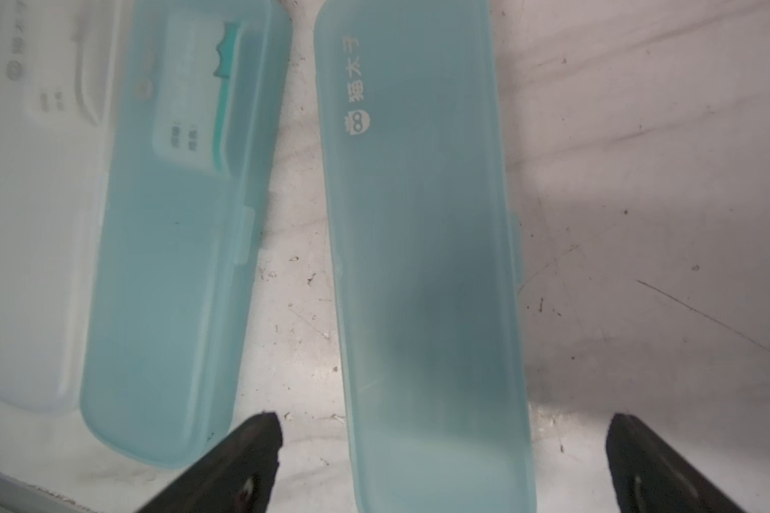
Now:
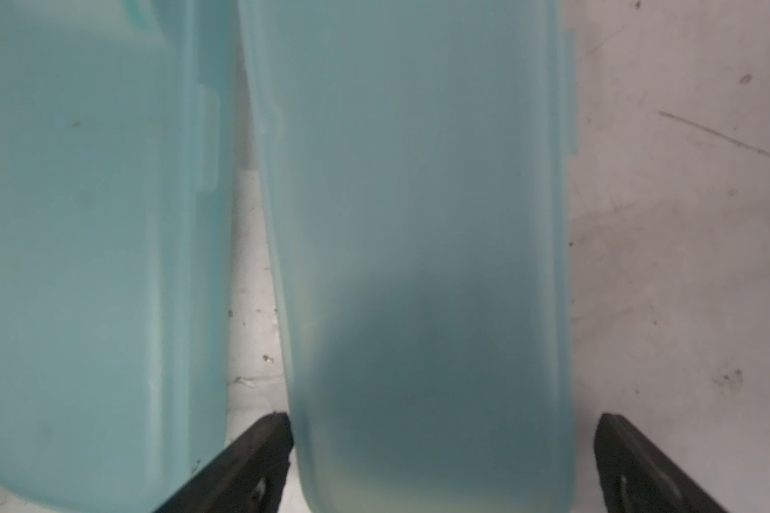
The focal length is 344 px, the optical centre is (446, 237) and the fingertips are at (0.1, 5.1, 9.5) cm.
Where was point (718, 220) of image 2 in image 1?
[674, 357]
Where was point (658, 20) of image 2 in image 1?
[638, 222]
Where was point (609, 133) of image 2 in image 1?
[604, 289]
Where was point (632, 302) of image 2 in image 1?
[614, 404]
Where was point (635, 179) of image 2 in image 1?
[619, 321]
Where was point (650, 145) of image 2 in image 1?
[631, 300]
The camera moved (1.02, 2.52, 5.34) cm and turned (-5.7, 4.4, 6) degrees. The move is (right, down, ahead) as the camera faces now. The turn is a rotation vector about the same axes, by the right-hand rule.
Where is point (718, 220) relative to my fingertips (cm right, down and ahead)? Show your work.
In image 1: (674, 357)
Lens distortion: small
Corrected for the turn = (674, 357) rotated by (5.7, -4.4, -6) degrees = (641, 294)
Parallax in x = 641 - 718 = -77 px
Pixels from centre = 641 - 446 = 195 px
Depth = (focal length * move right - pixels from centre * move ahead) / parallax = (344 * 1.02 - 195 * 5.34) / (-77) = (350.88 - 1041.3) / (-77) = -690.42 / (-77) = 9.0 cm
Right of the camera = (x - centre x) * depth / focal length = (718 - 446) * 9.0 / 344 = 7.1 cm
Down from the camera = (y - centre y) * depth / focal length = (220 - 237) * 9.0 / 344 = -0.4 cm
From the fingertips = (right, down, depth) - fingertips = (7.1, -0.4, 9.0) - (0.1, 5.1, 9.5) = (7.0, -5.5, -0.5) cm
Between the fingers? no
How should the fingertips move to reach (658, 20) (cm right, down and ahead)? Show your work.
In image 1: (638, 222)
Lens distortion: small, but non-square pixels can throw off triangulation
Estimated depth ~ 8.8 cm
Right of the camera ~ 5.4 cm
Down from the camera ~ -5.2 cm
From the fingertips = (right, down, depth) - fingertips = (5.4, -5.2, 8.8) - (0.1, 5.1, 9.5) = (5.3, -10.3, -0.7) cm
Between the fingers? no
